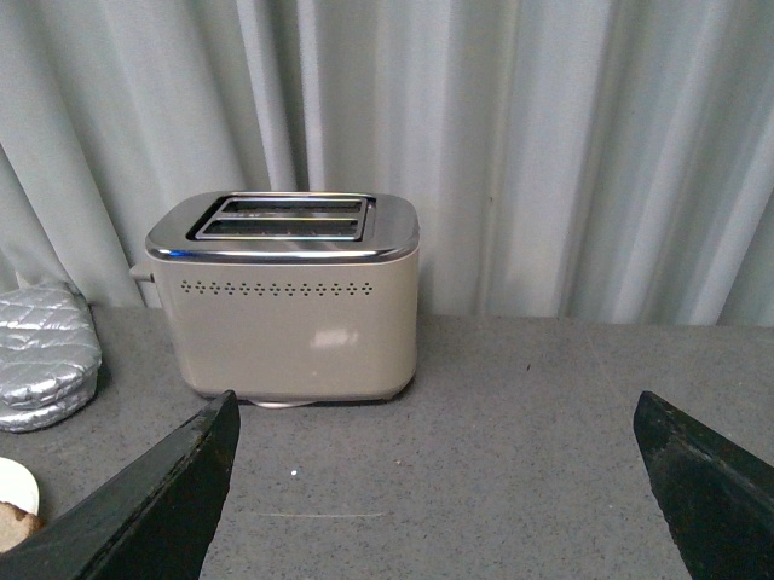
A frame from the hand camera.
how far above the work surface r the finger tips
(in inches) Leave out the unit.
11.1

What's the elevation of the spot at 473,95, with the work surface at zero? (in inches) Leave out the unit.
11.0

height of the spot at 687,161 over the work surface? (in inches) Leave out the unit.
8.3

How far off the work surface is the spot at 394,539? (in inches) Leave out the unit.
0.0

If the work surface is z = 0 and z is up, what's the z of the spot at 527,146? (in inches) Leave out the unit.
8.7

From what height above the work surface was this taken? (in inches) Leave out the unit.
13.8

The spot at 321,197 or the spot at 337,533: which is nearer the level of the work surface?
spot at 337,533

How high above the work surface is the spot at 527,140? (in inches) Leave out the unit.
9.0

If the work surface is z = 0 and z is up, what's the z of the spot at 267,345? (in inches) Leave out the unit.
3.4

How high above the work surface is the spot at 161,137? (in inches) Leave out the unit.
9.4

